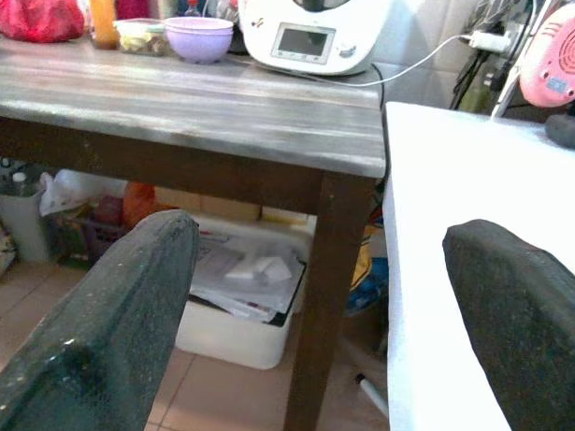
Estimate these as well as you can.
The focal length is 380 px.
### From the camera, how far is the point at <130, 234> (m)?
0.083

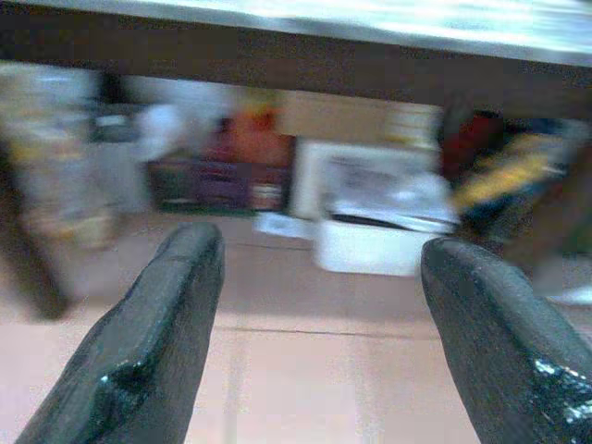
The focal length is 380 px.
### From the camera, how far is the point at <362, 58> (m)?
0.445

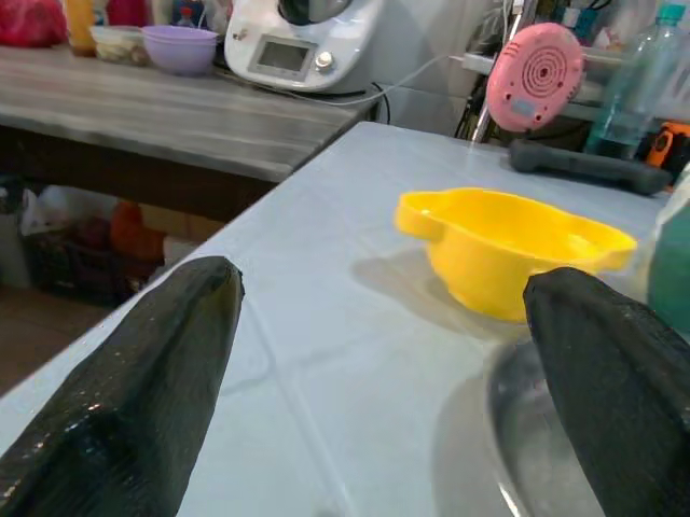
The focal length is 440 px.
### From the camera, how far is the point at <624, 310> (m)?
0.076

